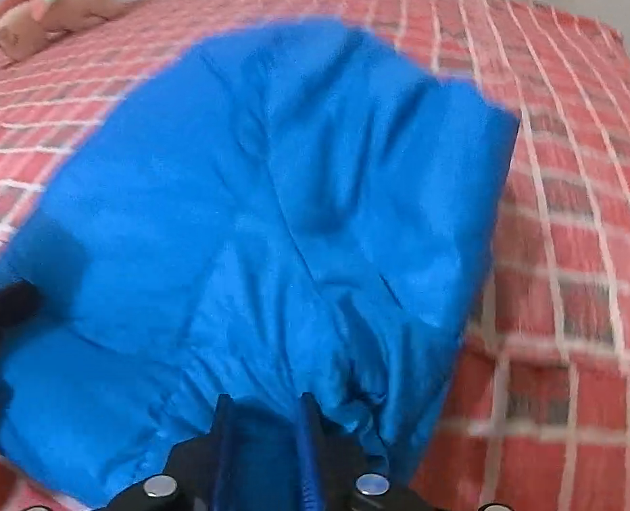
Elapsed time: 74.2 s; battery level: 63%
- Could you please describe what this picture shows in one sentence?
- A puffy, wrinkled blue fabric item lies on a red checked cloth with pale lines, with dark gripper fingers visible at the bottom edge.
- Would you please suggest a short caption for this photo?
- Blue fabric on checked cloth
- Please determine whether the surface at 305,377 is closer to the camera than the jacket at 268,220. True or false?
- true
- In the actual world, the jacket at 268,220 is how far from the surface at 55,144, in centimetres?
- roughly 35.0 centimeters
- Guess how far the surface at 276,175 is from the lens. (Unit: centimetres)
- roughly 16.1 centimeters
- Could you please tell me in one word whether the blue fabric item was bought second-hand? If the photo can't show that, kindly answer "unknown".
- Unknown
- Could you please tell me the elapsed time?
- The elapsed time is 74.2 s.
